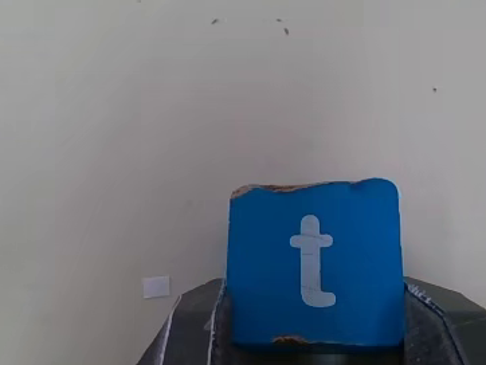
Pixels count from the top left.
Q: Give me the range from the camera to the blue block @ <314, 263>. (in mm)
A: 98 millimetres.
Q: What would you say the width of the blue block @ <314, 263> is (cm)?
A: 3.2 centimetres.
